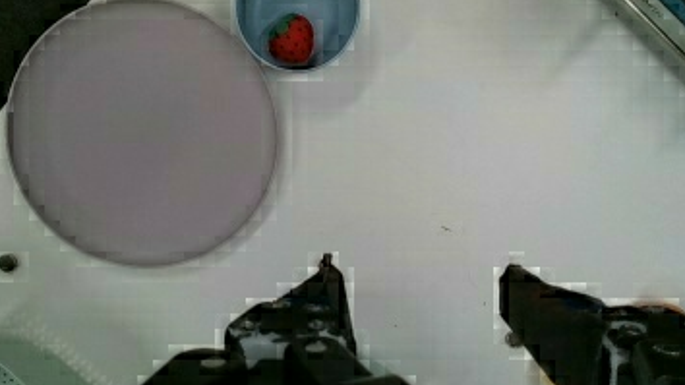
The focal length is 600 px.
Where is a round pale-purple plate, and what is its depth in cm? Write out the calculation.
Position in the image: (142, 132)
Endpoints: (8, 132), (277, 132)
Size in the image = 277 − 8 = 269 px
True size ≈ 23.1 cm
Depth = focal length × true size ÷ size in the image = 600 × 23.1 ÷ 269 = 51.5 cm
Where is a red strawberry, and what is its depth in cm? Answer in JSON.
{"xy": [295, 43], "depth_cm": 52.7}
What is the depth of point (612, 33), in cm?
56.7
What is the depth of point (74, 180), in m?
0.530
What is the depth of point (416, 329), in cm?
55.1
